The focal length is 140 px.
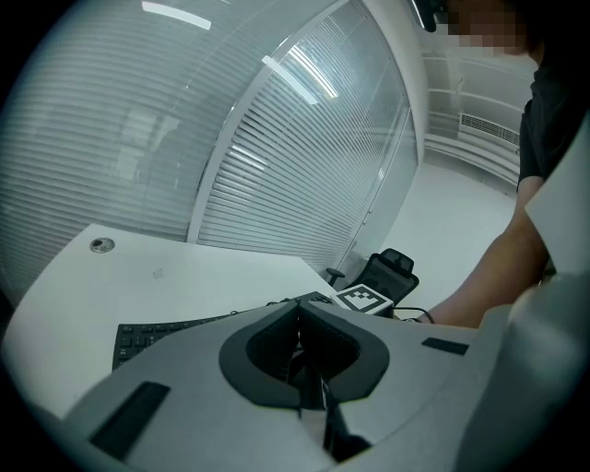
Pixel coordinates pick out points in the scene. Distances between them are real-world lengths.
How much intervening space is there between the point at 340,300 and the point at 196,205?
422mm

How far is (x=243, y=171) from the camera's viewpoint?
410 millimetres

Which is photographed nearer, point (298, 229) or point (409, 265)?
point (298, 229)

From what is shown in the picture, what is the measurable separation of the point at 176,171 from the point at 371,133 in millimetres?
960

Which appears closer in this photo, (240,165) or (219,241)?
(240,165)

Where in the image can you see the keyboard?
(148, 337)

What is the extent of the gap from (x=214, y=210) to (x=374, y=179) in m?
1.02

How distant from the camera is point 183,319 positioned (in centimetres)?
17.0

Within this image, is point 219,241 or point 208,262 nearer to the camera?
point 208,262

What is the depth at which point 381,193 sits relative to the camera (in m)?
1.03

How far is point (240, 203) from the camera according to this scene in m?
0.45

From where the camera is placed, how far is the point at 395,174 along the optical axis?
3.568 feet

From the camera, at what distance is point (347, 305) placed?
6.35 inches

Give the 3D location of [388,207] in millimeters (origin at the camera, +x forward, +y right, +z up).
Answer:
(1292, 975, 284)

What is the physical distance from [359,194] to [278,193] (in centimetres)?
60.9

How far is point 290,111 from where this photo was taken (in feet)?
1.27

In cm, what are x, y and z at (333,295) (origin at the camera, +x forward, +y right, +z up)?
(18.6, 5.4, -8.7)

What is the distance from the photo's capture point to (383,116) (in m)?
0.66
